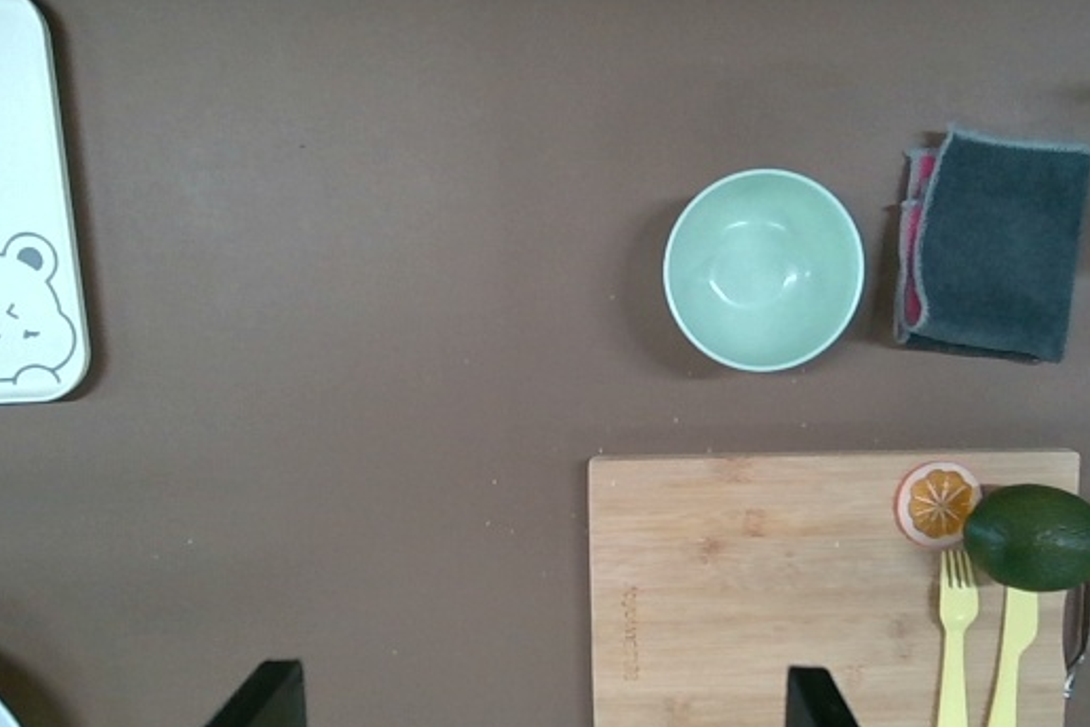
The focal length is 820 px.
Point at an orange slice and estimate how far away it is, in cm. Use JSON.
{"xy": [943, 491], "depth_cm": 53.8}
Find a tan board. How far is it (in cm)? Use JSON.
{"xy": [740, 565], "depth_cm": 54.9}
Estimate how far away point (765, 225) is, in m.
0.514
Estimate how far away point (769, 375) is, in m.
0.547
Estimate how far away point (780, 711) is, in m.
0.563
